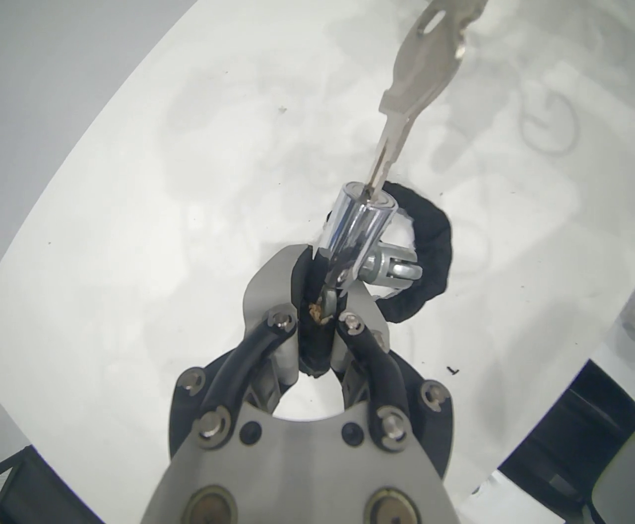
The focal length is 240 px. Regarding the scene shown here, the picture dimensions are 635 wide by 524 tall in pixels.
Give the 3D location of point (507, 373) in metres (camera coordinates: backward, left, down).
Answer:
(-0.223, -0.203, 0.107)

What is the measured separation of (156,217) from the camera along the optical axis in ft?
0.87

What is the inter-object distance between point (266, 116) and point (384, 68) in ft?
0.45

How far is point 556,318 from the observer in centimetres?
22.1

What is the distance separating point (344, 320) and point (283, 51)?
1.036ft

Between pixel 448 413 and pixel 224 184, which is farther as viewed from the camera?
pixel 224 184

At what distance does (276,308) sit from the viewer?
0.09 meters

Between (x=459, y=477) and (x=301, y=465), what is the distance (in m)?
0.29

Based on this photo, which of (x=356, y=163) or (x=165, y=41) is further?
(x=165, y=41)

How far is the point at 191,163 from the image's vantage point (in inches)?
10.37

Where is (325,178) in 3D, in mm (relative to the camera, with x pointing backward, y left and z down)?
(-249, -23, -92)

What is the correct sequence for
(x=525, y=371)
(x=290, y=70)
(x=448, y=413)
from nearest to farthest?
(x=448, y=413) → (x=525, y=371) → (x=290, y=70)

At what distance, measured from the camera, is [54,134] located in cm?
35.1

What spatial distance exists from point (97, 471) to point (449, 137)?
22.23 inches

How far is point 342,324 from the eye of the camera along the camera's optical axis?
0.285 ft

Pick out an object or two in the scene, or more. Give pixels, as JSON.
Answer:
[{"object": "silver key", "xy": [419, 90]}]

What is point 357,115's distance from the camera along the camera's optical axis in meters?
0.25

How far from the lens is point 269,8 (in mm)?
259
